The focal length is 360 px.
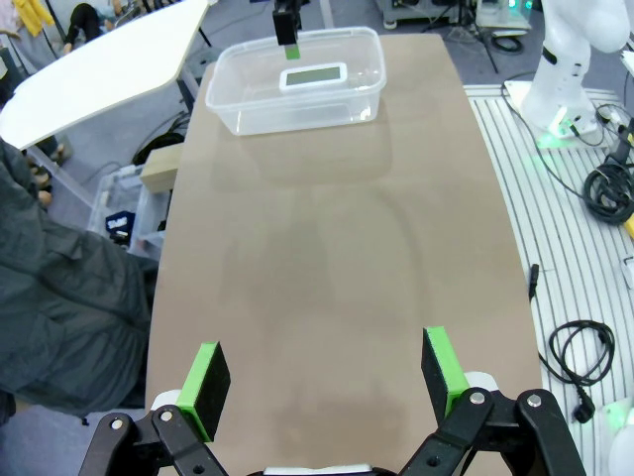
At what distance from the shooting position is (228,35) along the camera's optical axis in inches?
100.03

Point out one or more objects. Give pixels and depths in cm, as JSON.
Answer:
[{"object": "clock", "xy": [312, 76], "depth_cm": 68.0}]

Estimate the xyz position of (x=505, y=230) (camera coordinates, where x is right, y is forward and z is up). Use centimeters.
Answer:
(29.6, 52.4, 2.1)

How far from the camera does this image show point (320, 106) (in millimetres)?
605

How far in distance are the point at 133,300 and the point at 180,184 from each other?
9.55 inches

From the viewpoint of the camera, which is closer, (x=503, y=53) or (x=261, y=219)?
(x=261, y=219)

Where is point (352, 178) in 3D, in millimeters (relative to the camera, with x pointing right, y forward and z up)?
(54, 607, 112)

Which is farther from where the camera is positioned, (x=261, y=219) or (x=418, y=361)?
(x=261, y=219)

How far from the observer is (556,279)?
23.68 inches

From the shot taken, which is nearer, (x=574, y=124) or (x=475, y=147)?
(x=475, y=147)

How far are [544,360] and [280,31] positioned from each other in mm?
688

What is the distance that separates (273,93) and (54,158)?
2419 millimetres

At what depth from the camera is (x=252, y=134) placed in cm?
68.3

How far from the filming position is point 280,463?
0.429 m

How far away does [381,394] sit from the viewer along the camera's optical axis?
1.485 ft

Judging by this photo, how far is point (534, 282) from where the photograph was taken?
587 mm

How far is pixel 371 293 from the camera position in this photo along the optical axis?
1.693ft

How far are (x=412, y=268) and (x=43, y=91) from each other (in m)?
1.552
